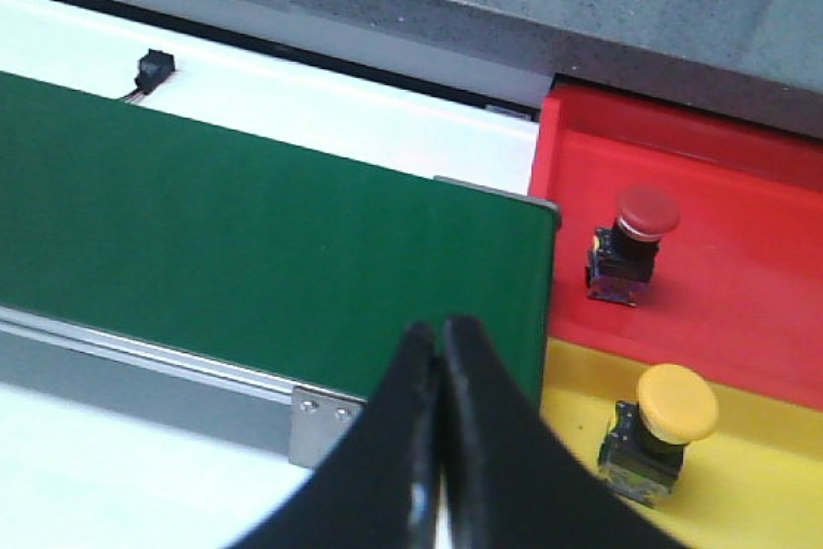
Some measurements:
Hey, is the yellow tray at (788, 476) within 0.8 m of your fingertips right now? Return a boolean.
True
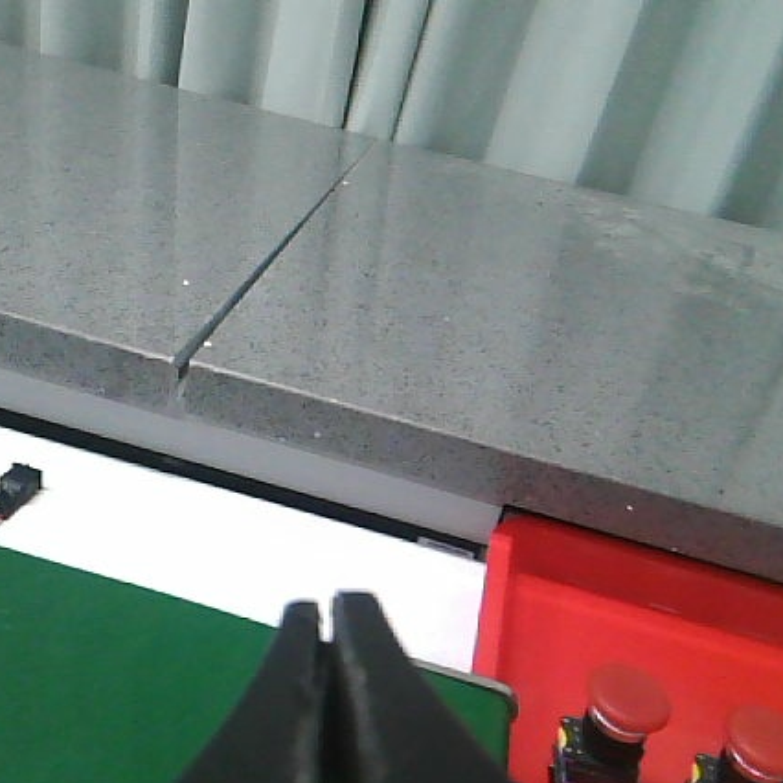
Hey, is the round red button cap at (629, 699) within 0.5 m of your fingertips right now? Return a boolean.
True
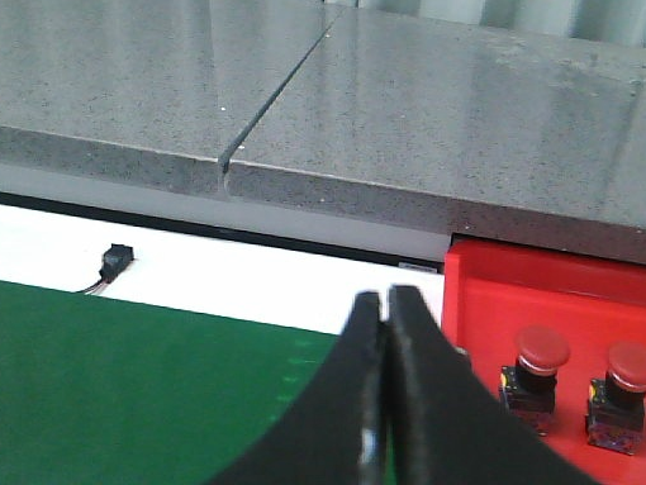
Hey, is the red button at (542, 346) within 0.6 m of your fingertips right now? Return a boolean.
True
